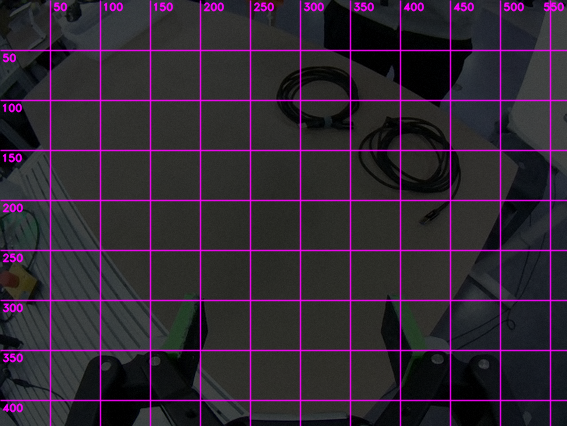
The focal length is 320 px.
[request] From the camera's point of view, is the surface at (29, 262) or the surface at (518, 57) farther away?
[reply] The surface at (518, 57)
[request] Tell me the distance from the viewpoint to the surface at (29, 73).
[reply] About 1326mm
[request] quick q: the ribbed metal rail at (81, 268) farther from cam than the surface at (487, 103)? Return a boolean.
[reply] False
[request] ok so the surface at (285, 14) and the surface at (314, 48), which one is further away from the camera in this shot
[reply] The surface at (285, 14)
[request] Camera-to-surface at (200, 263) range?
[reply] About 462mm
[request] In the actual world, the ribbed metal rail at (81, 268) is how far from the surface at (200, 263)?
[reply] About 397mm
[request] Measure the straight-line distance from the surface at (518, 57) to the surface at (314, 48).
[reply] About 2374mm
